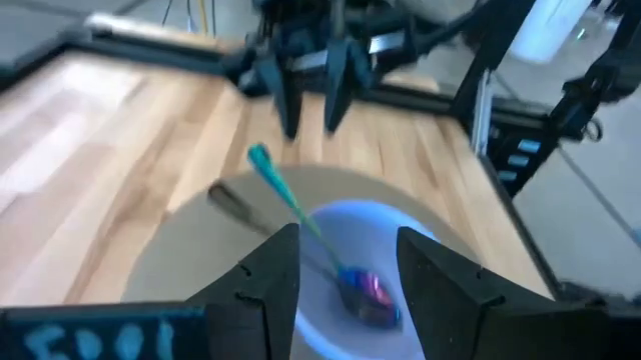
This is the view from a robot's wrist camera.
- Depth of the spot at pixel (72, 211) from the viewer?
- about 34.4 cm
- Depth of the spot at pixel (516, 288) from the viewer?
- about 6.6 cm
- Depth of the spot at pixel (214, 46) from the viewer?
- about 68.5 cm
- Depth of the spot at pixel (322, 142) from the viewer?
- about 52.4 cm
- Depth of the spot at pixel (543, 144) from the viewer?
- about 70.3 cm
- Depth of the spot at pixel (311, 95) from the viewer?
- about 62.9 cm
